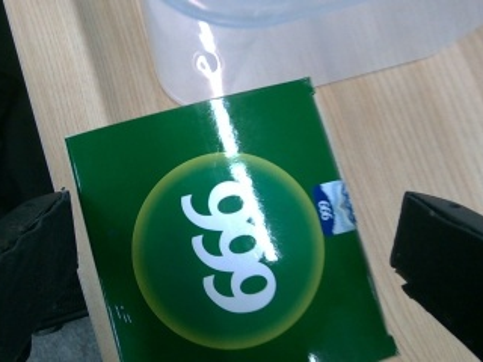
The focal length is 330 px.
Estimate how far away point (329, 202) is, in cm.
9.6
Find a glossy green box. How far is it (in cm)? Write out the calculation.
Location: (231, 260)
Opposite edges: (101, 279), (351, 215)
Span in the image = √((351 − 101)² + (279 − 215)²) = 258 px
Physical span ≈ 7.4 cm
Distance = focal length × physical span / span in the image = 330 × 7.4 / 258 = 9.5 cm
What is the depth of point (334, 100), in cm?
18.5
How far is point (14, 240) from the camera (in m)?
0.06
